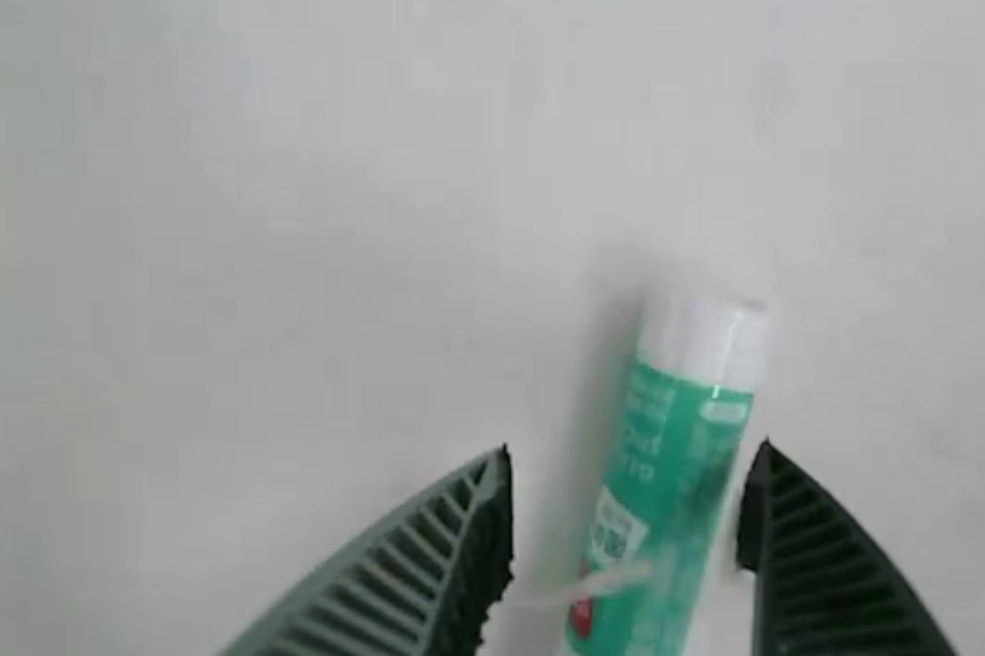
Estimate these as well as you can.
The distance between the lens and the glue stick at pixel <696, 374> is 13.1 cm.
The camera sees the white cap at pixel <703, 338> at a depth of 13.2 cm.
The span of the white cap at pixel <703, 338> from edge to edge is 2.0 cm.
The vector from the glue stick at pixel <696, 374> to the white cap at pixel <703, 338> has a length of 0.6 cm.
